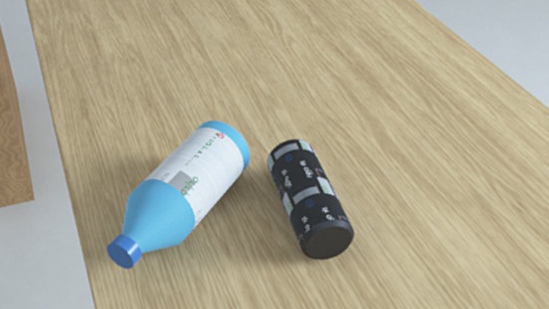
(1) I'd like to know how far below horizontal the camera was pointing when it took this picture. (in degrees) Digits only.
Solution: 39
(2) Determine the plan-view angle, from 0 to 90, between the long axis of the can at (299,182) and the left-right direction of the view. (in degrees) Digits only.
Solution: 75
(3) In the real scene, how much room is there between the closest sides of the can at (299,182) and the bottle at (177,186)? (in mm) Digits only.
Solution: 19
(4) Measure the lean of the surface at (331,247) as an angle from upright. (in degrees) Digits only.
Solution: 0
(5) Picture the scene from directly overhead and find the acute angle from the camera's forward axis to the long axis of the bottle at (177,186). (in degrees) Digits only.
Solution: 25
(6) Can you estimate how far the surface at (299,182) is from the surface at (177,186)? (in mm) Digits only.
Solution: 122
